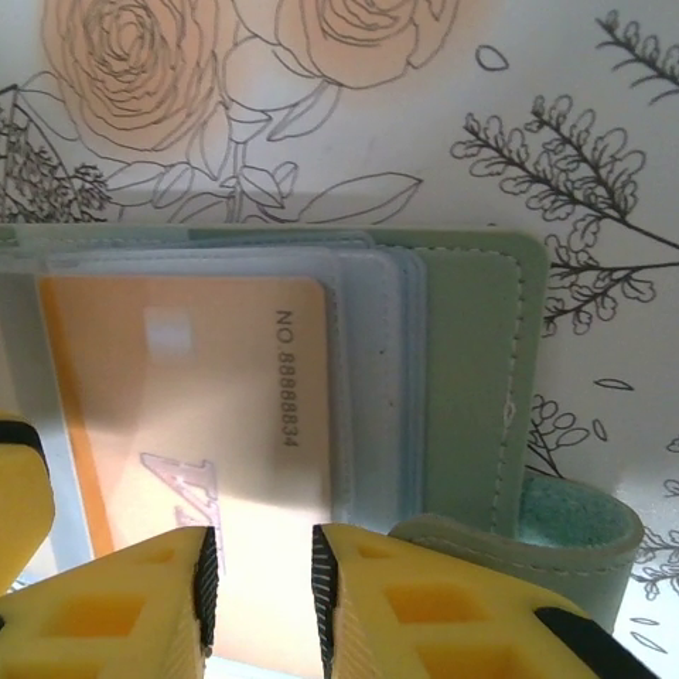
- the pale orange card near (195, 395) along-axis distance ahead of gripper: 18 millimetres
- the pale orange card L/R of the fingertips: left
